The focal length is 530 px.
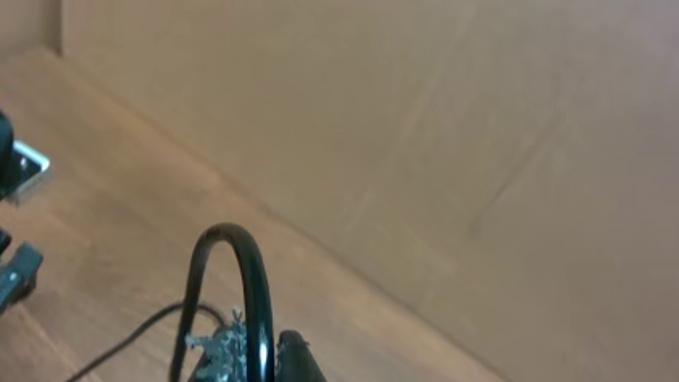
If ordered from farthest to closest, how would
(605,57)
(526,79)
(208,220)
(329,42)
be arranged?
1. (208,220)
2. (329,42)
3. (526,79)
4. (605,57)

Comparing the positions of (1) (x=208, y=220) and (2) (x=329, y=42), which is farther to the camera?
(1) (x=208, y=220)

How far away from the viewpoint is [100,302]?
650 mm

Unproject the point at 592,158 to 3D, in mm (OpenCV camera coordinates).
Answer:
(263, -35, 586)

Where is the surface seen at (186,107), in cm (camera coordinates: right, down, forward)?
(-26.2, -14.3, 86.2)

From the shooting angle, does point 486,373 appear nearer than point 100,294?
No

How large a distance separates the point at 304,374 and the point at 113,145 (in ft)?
2.873

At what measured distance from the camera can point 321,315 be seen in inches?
29.45

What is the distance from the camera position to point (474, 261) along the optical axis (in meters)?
0.719

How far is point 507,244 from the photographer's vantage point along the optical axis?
0.684 metres

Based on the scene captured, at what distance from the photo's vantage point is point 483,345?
776 millimetres

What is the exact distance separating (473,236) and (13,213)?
25.06 inches

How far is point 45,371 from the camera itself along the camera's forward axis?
0.571 metres

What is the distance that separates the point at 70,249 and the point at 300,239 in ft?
1.128

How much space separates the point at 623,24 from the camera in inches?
20.27

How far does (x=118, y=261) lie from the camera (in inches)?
27.59

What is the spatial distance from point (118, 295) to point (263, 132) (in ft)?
1.039

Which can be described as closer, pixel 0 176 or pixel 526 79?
pixel 0 176

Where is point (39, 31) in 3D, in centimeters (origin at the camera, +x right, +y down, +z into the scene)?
(-60.0, -32.0, 96.2)

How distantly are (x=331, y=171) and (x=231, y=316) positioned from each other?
248 millimetres

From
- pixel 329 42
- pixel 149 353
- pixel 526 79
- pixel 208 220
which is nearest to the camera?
pixel 526 79

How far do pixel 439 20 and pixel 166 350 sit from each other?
0.509 meters

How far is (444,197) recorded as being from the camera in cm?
69.8
